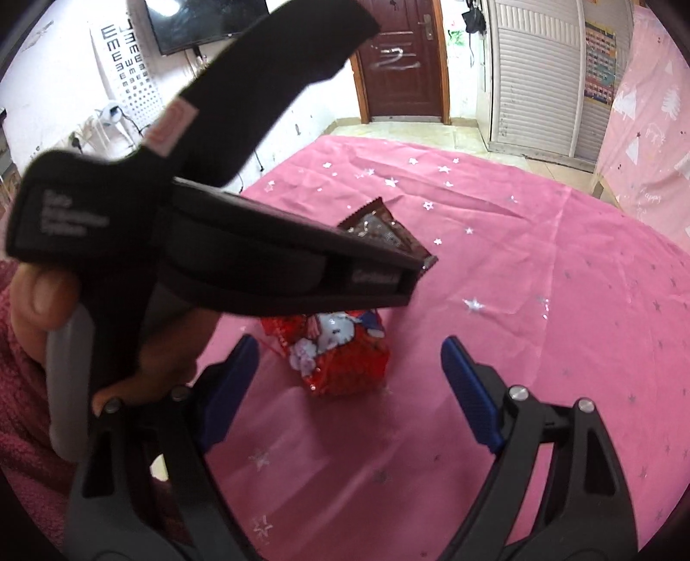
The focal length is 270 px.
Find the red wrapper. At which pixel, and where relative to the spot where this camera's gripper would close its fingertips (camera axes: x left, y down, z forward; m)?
[340,353], offset (0.005, 0.000, -0.014)

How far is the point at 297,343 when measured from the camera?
0.131 metres

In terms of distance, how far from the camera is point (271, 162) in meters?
1.638

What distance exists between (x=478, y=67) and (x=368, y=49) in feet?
3.392

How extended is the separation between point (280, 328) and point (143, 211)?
0.368 ft

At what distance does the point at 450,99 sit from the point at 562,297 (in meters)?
2.630

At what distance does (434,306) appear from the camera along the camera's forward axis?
0.158 metres

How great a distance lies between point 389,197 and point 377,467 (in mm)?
212

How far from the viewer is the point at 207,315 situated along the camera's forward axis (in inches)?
2.38

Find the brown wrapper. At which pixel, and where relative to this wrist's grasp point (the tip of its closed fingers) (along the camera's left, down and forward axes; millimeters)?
(380, 230), offset (-16, -60, 20)

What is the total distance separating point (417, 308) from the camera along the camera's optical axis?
0.159m

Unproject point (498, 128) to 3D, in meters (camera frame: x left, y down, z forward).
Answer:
(-1.129, -1.094, 1.578)

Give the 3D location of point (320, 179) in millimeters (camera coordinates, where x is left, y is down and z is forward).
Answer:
(33, -103, 282)

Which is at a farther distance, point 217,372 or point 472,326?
point 472,326

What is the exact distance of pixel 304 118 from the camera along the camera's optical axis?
76.70 inches

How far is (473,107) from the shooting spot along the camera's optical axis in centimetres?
198.2

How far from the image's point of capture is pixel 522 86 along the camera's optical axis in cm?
123.8

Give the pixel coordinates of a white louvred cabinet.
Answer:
(535, 73)

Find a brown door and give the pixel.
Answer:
(400,60)

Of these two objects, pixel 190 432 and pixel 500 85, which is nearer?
pixel 190 432

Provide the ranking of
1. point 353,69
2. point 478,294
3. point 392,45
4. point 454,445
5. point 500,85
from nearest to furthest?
point 454,445, point 478,294, point 500,85, point 392,45, point 353,69
